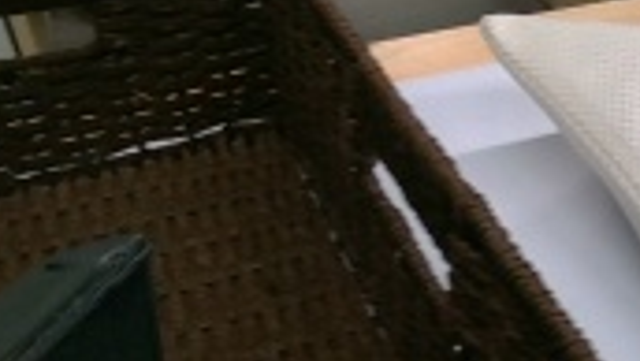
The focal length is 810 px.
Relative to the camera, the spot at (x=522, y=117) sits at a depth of 44.8 centimeters.
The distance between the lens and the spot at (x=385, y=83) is 26.5 centimeters.
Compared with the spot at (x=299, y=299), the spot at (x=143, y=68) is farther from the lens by 6.8 centimeters.
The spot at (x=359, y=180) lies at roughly 31.5 centimeters from the camera.
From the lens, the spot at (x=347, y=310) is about 33.8 centimeters away.
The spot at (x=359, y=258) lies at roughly 34.5 centimeters from the camera.
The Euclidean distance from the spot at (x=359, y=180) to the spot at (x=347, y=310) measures 5.9 centimeters.
